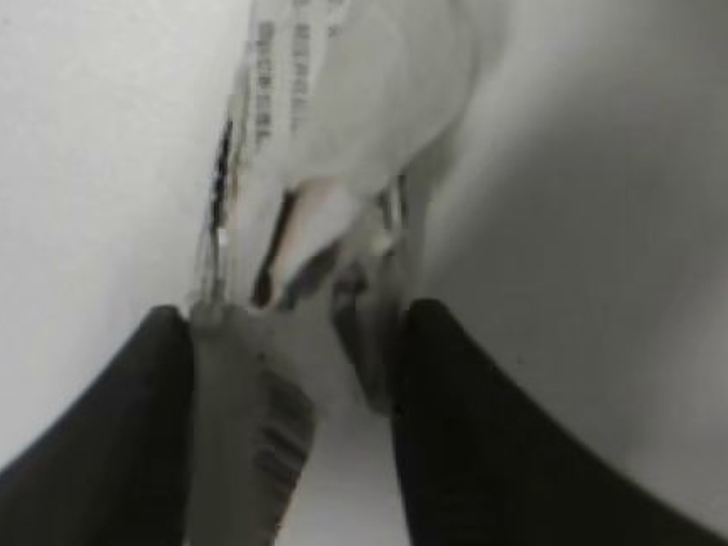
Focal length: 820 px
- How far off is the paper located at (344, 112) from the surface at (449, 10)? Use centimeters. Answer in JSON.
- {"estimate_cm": 1.9}
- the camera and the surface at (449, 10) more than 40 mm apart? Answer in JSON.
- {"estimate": true}
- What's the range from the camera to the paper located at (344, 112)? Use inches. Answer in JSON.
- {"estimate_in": 3.7}
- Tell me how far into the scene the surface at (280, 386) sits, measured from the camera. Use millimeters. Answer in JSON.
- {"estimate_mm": 106}
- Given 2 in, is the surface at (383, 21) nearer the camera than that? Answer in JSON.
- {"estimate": false}
